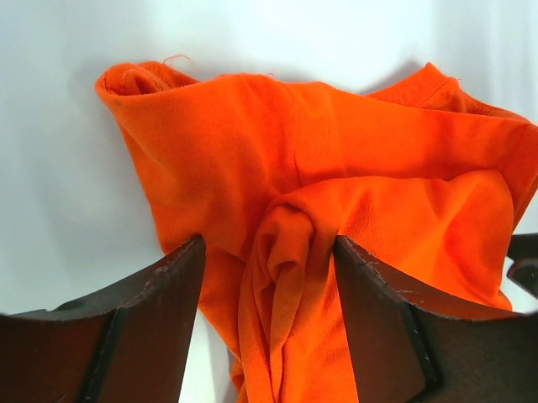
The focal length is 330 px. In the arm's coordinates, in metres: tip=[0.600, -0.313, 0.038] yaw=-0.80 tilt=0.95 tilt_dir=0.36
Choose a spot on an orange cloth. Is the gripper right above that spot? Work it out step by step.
Orange cloth: at (267, 167)
Where the gripper would land: (270, 240)
Gap right in the picture ~ -0.007 m
Gap up in the picture ~ 0.033 m
Picture right, in the arm's axes = (cos(yaw), sin(yaw)) = (cos(-0.80), sin(-0.80)) = (0.697, -0.717)
Picture up, in the arm's axes = (-sin(yaw), cos(yaw)) = (0.717, 0.697)
Move = gap right * picture right + gap up * picture up = -0.007 * (0.697, -0.717) + 0.033 * (0.717, 0.697) = (0.019, 0.028) m
Goal = tip + move = (0.600, -0.313) + (0.019, 0.028) = (0.619, -0.285) m
Distance to move = sqrt(0.019**2 + 0.028**2) = 0.034 m
Lined up (within 0.02 m)? 0.034 >= 0.02, so no
